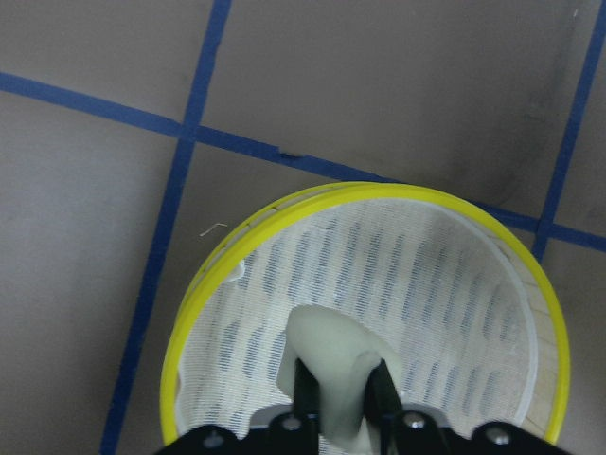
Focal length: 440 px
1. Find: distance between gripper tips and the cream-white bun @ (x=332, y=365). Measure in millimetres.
21mm
